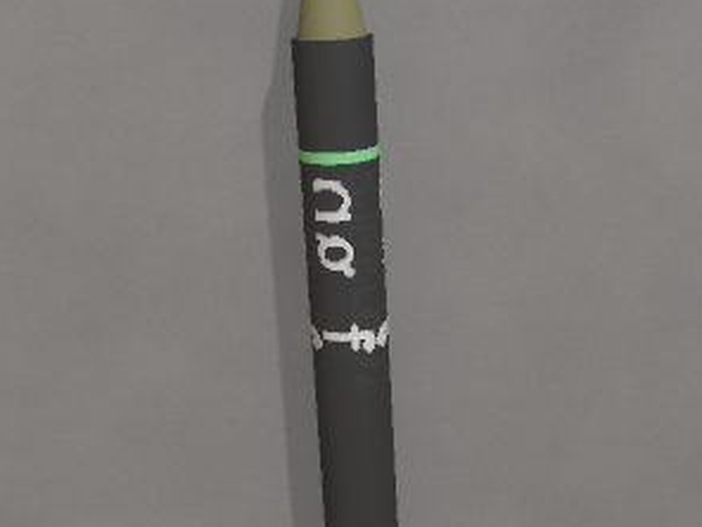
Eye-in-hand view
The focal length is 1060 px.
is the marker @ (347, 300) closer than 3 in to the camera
No

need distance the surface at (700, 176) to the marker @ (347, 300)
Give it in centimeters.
Approximately 6.2 cm

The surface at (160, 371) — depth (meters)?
Approximately 0.183 m

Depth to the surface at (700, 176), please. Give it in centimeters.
Approximately 17.2 cm

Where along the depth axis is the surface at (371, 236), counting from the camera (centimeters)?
Approximately 16.4 cm

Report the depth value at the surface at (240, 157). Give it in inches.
Approximately 6.8 in

